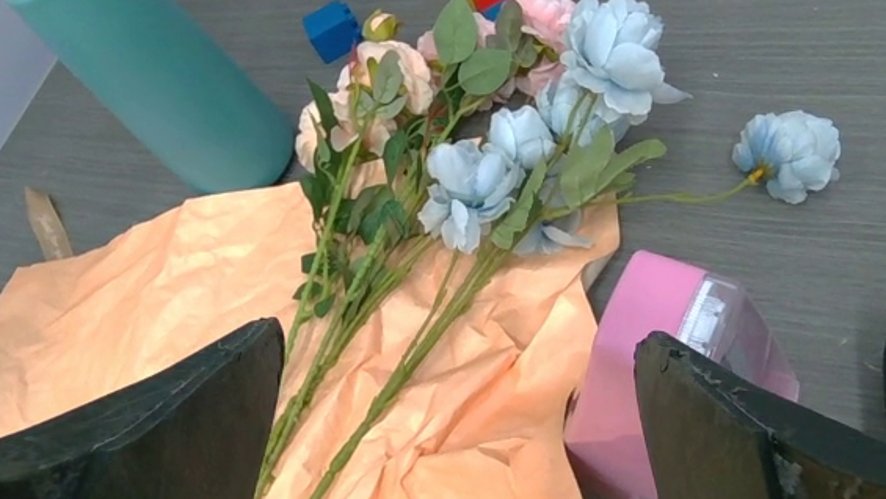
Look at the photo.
1. Is it a move to the right to line the TCP up with the pink box located at (678,300)? Answer yes or no.
Yes.
2. What left-right shift would put the TCP in line with the pale rose located at (369,50)? A rough figure will do. Tell me briefly.
Something like 72 millimeters left.
3. Estimate the camera's range to the vase located at (119,33). A rough figure will do. Tell me briefly.
I'd estimate 427 millimeters.
4. Align with the vase located at (119,33): left or right? Tell me briefly.
Left for the vase located at (119,33).
5. Along the approach axis, how far is the pink box located at (678,300) ahead of the jaws? A rough figure will do. Tell me briefly.
About 44 millimeters, forward only.
